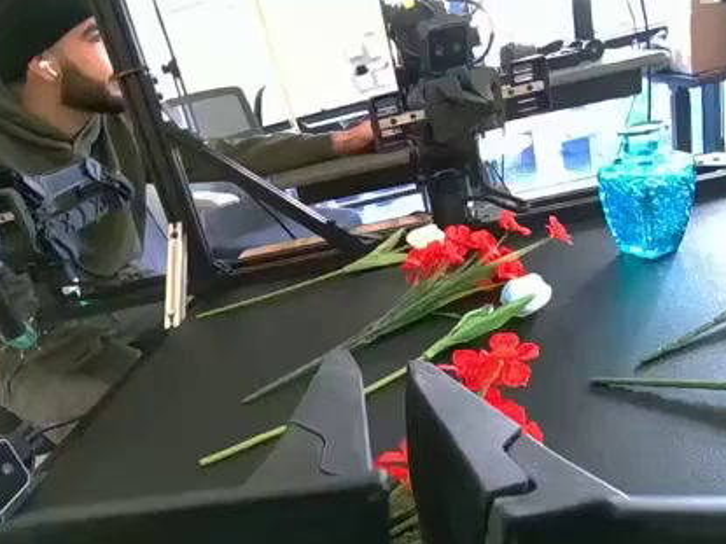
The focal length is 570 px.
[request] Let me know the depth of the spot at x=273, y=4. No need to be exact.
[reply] Depth: 323 cm.
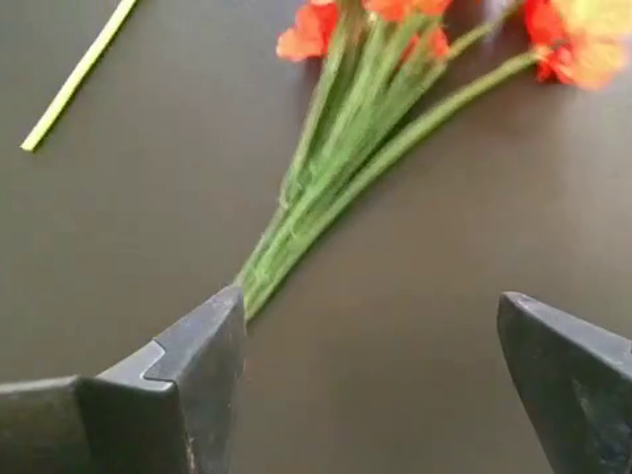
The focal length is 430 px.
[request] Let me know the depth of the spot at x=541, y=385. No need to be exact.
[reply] Depth: 9 cm.
